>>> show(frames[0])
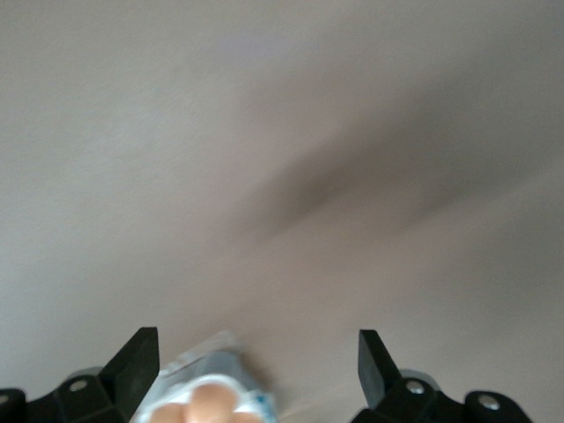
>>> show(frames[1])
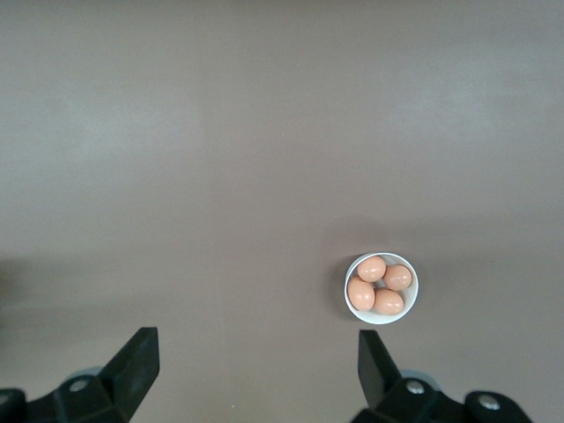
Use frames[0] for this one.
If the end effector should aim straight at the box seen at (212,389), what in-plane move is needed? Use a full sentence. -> The in-plane displacement between the gripper axis and the box seen at (212,389) amounts to 4.9 cm left and 10.5 cm down.
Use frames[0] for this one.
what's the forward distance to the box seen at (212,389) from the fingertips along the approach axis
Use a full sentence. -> Looking down the gripper's axis, the fingertips are behind the box seen at (212,389) by 11.6 cm.
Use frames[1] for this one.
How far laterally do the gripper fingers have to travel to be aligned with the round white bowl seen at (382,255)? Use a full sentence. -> With respect to the gripper tips, the lateral displacement of the round white bowl seen at (382,255) is 17.5 cm right.
